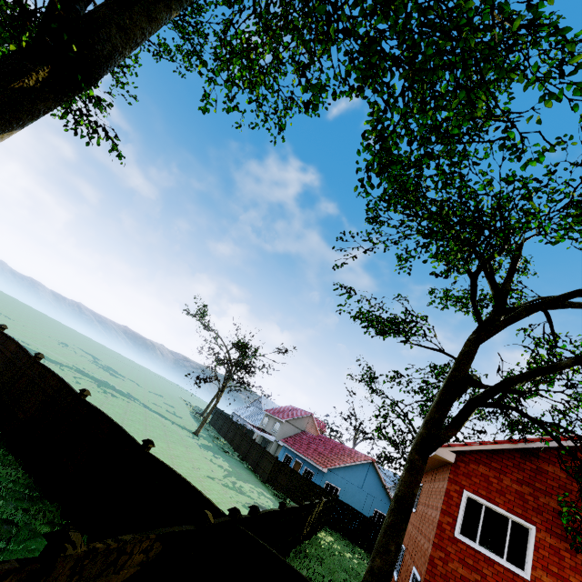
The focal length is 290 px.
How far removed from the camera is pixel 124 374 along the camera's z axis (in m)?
51.2

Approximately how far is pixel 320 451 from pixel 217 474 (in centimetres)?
1598

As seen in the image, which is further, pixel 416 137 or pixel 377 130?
pixel 416 137

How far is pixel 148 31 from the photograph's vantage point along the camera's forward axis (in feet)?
17.2

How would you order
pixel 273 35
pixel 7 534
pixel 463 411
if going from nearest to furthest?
pixel 7 534 → pixel 463 411 → pixel 273 35

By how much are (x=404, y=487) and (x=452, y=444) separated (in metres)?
3.44

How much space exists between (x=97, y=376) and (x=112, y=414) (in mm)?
15927

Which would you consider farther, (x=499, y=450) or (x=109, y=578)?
(x=499, y=450)

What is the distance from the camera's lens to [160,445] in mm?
19891

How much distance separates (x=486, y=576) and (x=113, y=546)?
10962 mm

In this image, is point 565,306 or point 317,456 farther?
point 317,456

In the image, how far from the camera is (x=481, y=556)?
898 cm

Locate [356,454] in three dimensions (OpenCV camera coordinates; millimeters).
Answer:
(7325, 18388, 32781)

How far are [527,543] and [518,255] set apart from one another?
31.5 feet

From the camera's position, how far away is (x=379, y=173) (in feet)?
29.0

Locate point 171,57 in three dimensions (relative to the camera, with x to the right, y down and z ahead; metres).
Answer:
(-10.22, -19.93, 24.86)

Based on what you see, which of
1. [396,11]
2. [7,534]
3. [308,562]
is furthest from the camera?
[308,562]

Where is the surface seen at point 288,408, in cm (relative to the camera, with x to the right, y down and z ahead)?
(-42, 2161, 5341)

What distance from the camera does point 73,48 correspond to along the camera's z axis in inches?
169

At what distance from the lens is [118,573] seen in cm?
394

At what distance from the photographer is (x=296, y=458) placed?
33.9 meters

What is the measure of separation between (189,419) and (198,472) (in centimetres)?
2554

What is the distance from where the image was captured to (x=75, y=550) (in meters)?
3.08
